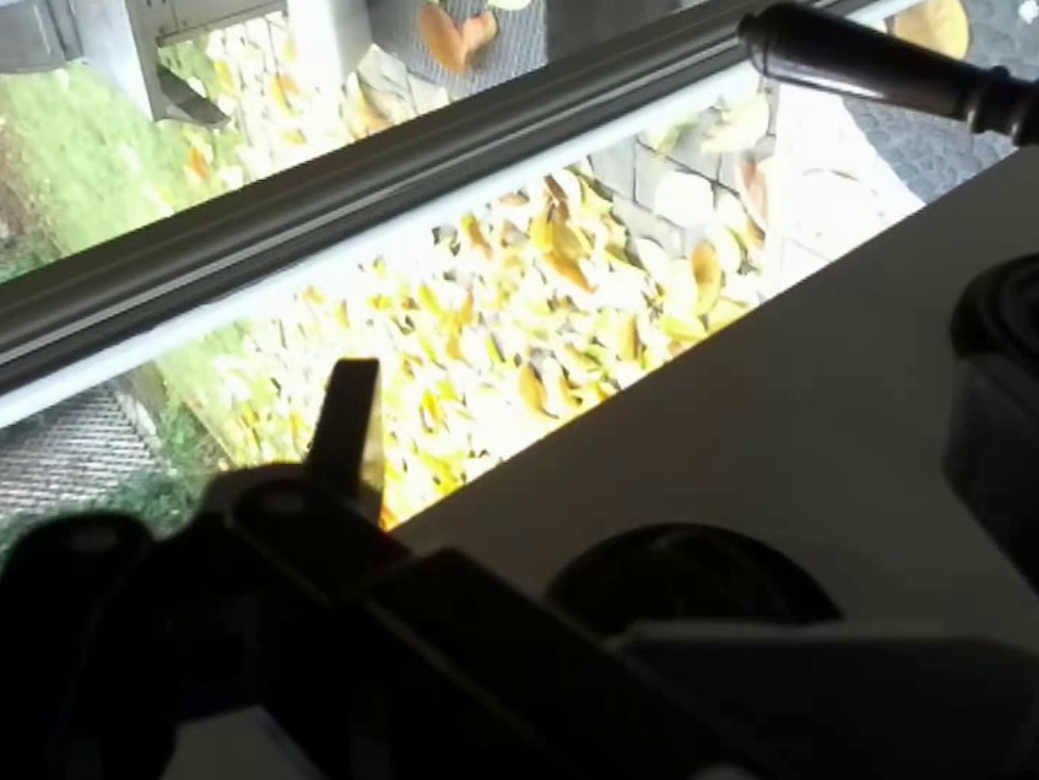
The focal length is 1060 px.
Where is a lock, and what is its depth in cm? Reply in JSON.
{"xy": [691, 574], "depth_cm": 20.7}
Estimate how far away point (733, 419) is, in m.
0.260
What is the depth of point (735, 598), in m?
0.199
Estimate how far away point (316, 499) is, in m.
0.117
